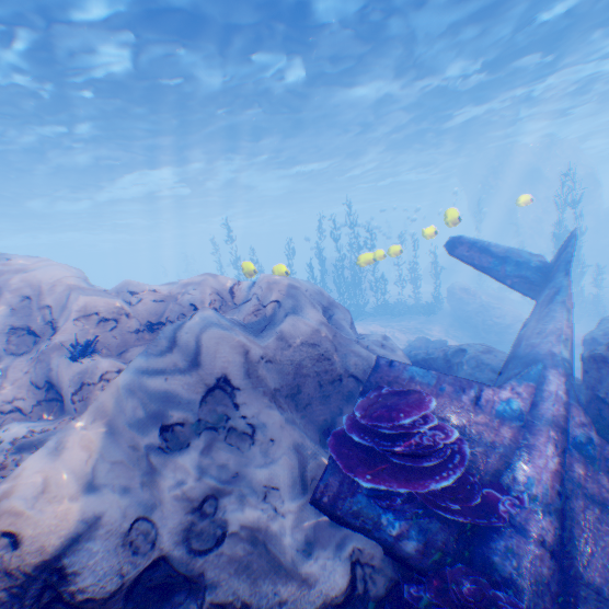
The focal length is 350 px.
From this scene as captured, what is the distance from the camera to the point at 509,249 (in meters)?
9.18

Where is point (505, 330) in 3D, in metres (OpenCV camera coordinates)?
(10.78, 1.44, 18.91)

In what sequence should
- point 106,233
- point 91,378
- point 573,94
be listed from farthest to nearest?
point 106,233 > point 573,94 > point 91,378

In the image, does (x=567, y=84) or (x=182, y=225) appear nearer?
(x=567, y=84)

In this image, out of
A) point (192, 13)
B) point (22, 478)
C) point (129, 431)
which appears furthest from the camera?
point (192, 13)

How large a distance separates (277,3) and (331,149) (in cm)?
1626

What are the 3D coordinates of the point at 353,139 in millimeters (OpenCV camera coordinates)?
(3527, -11911, 26229)

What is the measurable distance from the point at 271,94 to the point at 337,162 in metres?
14.7

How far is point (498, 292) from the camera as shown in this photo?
23.6 meters

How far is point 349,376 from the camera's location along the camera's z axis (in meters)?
6.60

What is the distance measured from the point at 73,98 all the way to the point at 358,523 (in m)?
19.6

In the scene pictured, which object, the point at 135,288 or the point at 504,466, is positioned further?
the point at 135,288

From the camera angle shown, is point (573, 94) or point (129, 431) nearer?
point (129, 431)

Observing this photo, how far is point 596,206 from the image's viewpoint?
33.2m

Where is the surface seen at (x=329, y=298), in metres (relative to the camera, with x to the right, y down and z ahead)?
(0.59, -0.12, 8.57)

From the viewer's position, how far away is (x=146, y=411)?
4625mm

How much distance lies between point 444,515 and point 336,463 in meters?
1.47

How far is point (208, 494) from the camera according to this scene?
427 centimetres

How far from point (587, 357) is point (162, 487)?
706 cm

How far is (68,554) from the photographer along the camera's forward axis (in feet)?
11.0

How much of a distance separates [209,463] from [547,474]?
14.6 feet

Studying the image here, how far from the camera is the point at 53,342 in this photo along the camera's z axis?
6.50 meters

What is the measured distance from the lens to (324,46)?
47.9 ft
